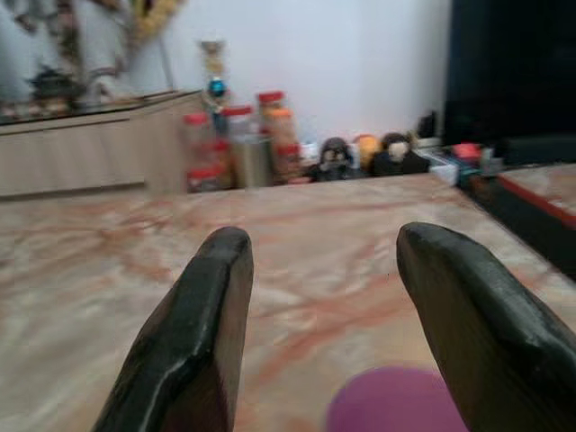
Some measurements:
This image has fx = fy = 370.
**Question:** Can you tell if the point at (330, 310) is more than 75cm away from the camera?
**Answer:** no

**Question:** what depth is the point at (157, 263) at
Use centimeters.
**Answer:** Depth: 49.4cm.

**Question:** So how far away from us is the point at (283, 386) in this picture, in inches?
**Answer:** It's about 11.0in away.

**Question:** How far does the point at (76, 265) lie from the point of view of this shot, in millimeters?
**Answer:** Roughly 516mm.

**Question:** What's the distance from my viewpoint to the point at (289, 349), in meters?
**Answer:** The point at (289, 349) sits about 0.316m away.

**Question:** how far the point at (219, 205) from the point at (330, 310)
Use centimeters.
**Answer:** Roughly 40.0cm.

